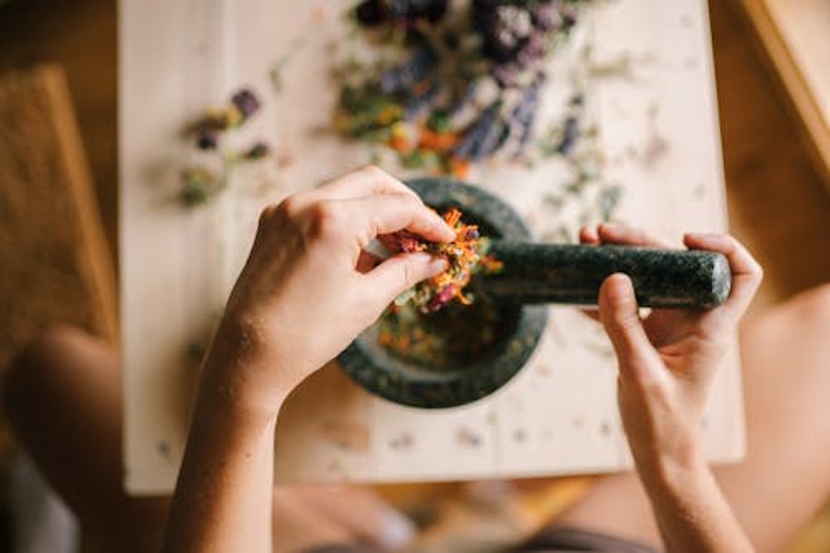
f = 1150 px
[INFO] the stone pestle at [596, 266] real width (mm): 31
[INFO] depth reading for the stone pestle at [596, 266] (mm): 609
